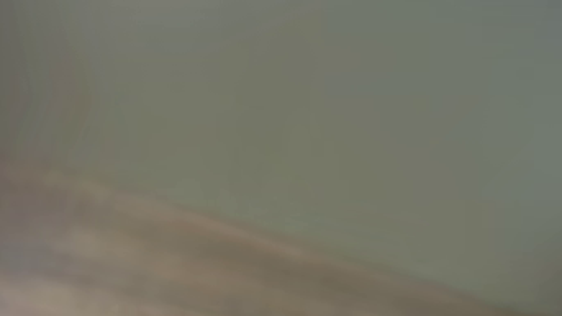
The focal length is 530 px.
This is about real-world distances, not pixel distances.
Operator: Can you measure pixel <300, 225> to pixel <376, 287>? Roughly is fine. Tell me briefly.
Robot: distance from pixel <300, 225> to pixel <376, 287> is roughly 17cm
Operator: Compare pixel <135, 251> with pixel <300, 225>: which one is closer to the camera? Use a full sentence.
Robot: The nearer to the camera, of pixel <135, 251> and pixel <300, 225>, is pixel <135, 251>.
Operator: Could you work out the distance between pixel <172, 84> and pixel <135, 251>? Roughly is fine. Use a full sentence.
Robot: A straight line from pixel <172, 84> to pixel <135, 251> would be 26cm long.
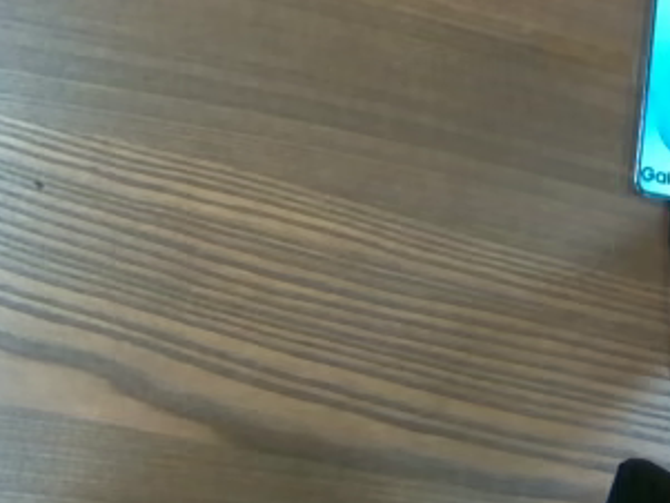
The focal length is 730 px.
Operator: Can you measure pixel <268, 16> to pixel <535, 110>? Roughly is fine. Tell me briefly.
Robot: distance from pixel <268, 16> to pixel <535, 110> is roughly 17cm
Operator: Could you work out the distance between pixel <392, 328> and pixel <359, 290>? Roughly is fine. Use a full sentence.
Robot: A straight line from pixel <392, 328> to pixel <359, 290> would be 3cm long.
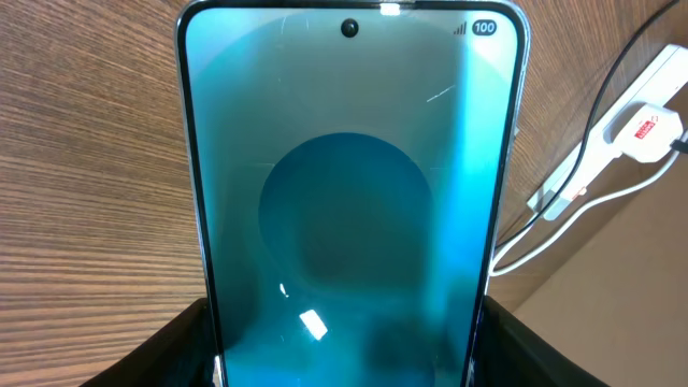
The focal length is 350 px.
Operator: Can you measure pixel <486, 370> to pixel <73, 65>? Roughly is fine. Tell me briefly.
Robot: distance from pixel <486, 370> to pixel <73, 65> is roughly 16cm
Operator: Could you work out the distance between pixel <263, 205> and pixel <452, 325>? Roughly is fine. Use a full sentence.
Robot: A straight line from pixel <263, 205> to pixel <452, 325> would be 5cm long.
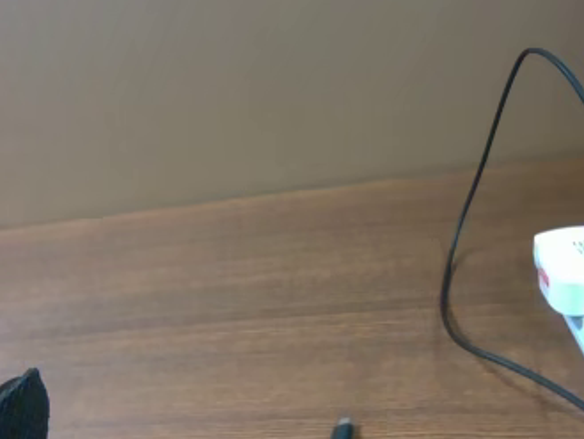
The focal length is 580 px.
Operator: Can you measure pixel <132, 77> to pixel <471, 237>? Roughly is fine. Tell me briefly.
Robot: distance from pixel <132, 77> to pixel <471, 237> is roughly 39cm
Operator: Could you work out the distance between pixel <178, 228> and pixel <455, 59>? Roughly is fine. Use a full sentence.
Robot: A straight line from pixel <178, 228> to pixel <455, 59> would be 34cm long.
